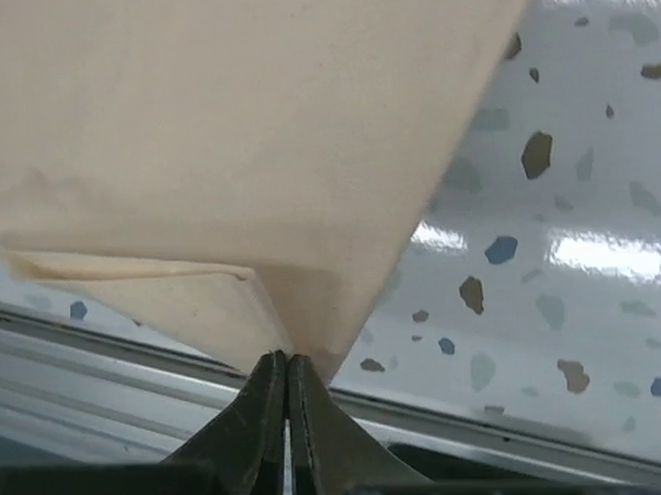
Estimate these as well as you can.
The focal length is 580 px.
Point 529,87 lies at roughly 25.8 centimeters from the camera.
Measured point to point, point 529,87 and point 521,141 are 2.3 centimeters apart.
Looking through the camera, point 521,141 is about 26.4 centimeters away.
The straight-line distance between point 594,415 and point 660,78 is 15.6 centimeters.
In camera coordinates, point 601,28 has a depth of 24.6 centimeters.
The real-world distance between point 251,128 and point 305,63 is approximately 3.8 centimeters.
